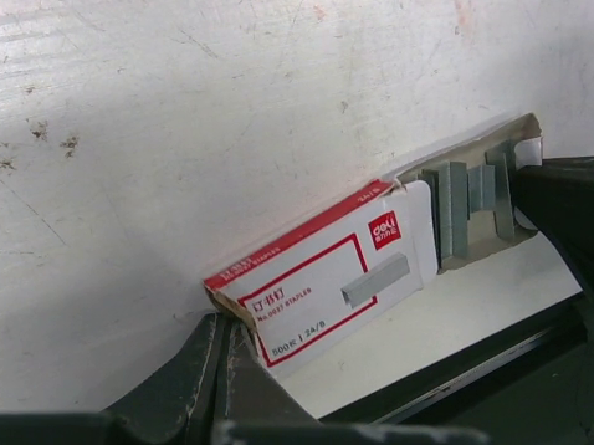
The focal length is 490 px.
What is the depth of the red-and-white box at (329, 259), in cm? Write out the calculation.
Actual size ≈ 3.8 cm
Edges: (307, 221), (366, 321)
Apparent size = sqrt((366 - 307)^2 + (321 - 221)^2) = 116 px
Distance = focal length * actual size / apparent size = 490 * 3.8 / 116 = 16.1 cm
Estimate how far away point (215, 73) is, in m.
0.131
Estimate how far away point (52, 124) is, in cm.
11.9
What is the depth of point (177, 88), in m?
0.128
